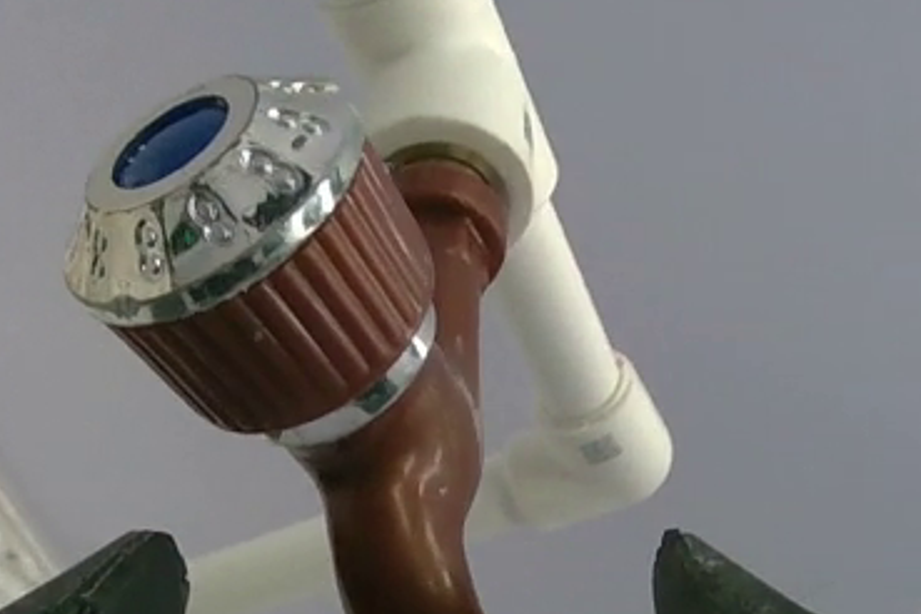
From the hand's current position, the brown faucet at <298, 283> is to the left.
